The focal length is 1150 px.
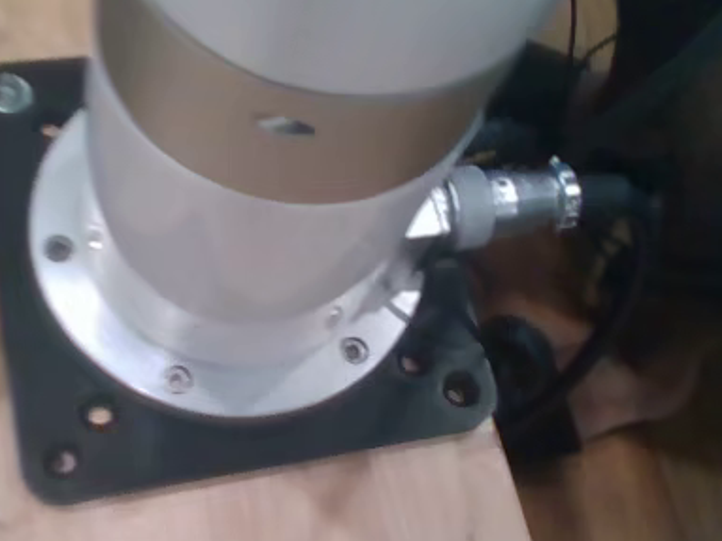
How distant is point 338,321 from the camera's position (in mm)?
290

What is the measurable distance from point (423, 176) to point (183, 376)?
0.121 metres

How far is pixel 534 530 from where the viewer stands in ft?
3.948

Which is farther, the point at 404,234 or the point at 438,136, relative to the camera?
the point at 404,234

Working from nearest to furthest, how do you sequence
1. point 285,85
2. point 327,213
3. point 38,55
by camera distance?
point 285,85, point 327,213, point 38,55

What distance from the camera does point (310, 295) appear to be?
0.843 feet

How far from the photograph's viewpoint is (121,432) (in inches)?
12.84

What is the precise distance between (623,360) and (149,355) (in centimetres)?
105.8

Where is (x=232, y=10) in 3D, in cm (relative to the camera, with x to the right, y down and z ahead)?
(-1.9, -3.9, 17.4)

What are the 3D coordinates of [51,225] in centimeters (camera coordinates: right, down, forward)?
(-9.1, -1.3, 33.6)

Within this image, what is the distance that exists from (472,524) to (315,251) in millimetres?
143

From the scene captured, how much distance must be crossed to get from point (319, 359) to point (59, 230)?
88mm

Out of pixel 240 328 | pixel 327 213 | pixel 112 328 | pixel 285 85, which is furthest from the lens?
pixel 112 328

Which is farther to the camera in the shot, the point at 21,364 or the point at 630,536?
the point at 630,536

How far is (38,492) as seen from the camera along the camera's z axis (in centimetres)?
31.4

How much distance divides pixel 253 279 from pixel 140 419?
0.089 meters

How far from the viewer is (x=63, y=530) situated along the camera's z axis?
1.039ft

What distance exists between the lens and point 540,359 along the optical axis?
14.57 inches

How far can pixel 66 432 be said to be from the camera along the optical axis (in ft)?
1.060

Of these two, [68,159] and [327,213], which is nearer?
[327,213]

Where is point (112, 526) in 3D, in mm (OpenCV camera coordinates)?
(-70, 73, 320)

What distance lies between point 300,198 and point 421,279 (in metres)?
0.123

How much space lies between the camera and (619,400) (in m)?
1.289
